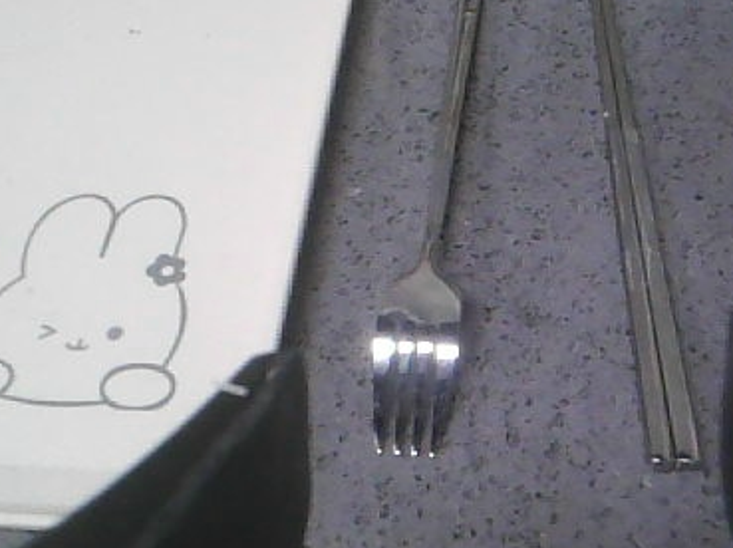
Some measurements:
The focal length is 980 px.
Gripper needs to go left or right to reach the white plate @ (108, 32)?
left
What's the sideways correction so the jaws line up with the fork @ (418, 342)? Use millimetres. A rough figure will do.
left 29
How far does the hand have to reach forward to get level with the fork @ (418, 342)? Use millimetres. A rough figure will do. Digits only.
147
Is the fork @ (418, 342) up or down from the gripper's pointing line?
down
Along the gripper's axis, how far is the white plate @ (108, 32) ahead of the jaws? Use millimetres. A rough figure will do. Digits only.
255
